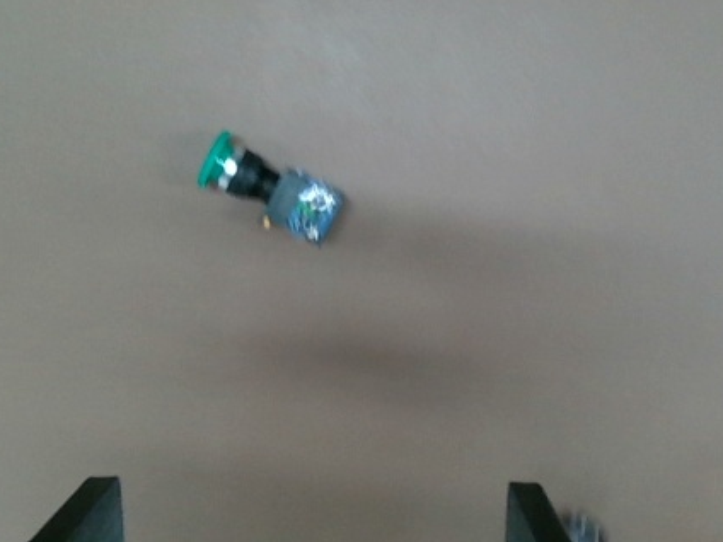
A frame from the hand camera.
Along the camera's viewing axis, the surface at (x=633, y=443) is 44 cm out.
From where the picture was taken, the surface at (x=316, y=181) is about 39 cm away.
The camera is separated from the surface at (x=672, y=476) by 45 cm.
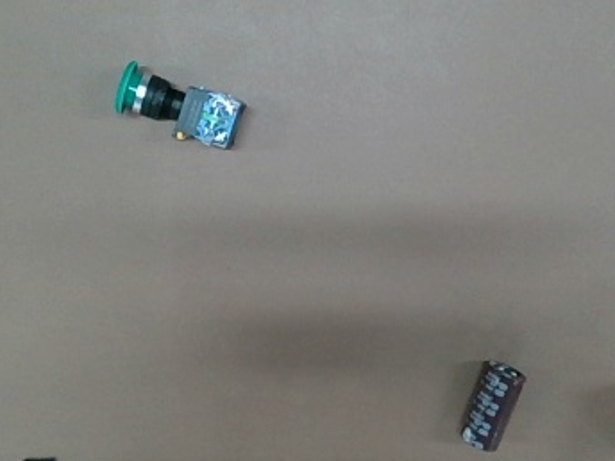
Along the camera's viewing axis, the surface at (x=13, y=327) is 53 cm out.
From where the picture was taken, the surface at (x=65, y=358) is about 53 cm away.
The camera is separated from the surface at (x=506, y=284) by 52 cm.
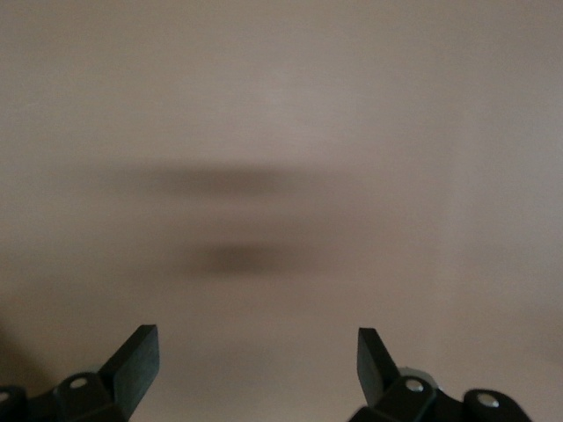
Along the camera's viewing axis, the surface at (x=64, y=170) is 34 cm out.
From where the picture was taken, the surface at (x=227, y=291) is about 38 cm away.
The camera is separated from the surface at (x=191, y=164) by 35 cm.
